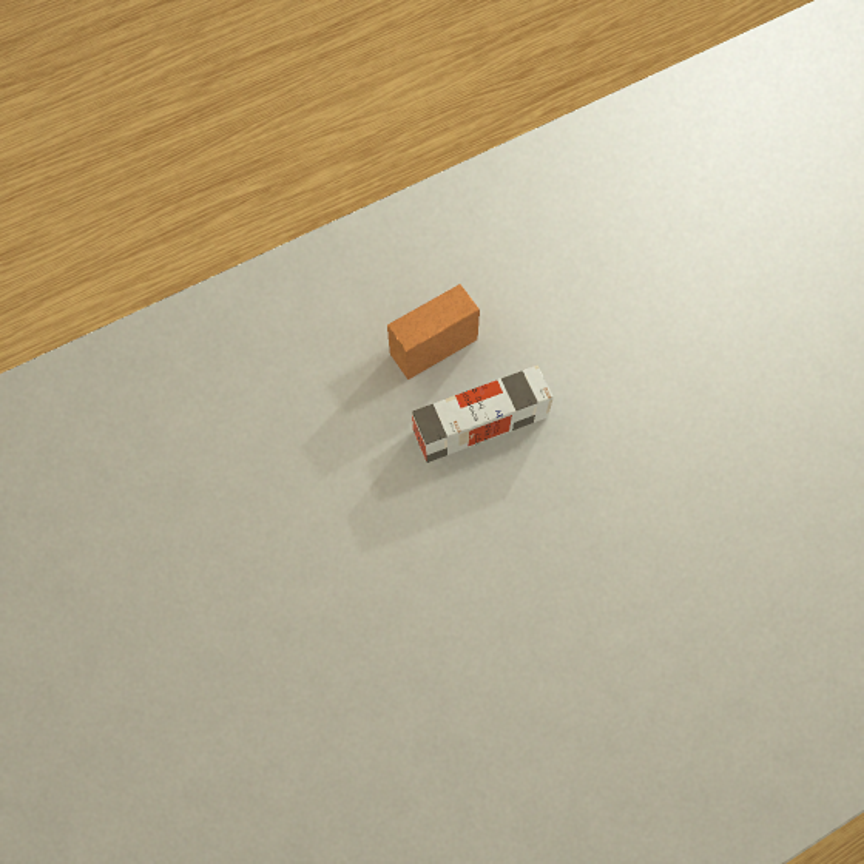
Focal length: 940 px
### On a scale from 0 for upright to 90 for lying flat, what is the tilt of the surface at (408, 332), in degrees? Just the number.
90

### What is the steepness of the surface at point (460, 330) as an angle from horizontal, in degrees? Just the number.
89

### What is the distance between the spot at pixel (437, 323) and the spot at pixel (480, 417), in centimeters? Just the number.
9.4

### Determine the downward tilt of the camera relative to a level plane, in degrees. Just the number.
68

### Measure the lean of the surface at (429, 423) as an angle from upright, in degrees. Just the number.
89

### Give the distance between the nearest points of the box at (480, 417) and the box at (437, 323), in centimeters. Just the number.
4.9

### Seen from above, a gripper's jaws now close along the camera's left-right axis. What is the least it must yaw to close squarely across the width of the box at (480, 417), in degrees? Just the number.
69

